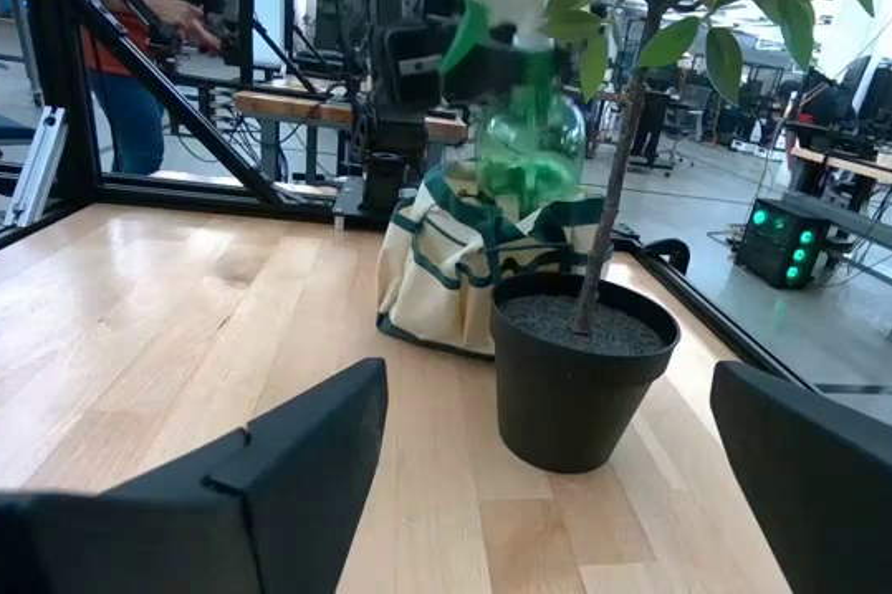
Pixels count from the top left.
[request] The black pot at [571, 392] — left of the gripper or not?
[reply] No.
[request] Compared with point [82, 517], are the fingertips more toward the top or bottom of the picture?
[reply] Top.
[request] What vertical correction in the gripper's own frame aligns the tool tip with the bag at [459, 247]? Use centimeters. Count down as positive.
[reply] 5.0
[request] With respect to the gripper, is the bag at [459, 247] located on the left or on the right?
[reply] left
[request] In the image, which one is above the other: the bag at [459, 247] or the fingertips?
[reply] The bag at [459, 247].
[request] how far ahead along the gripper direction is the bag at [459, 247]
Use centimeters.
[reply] 28.3
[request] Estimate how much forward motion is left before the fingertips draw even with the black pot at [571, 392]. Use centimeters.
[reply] 16.9
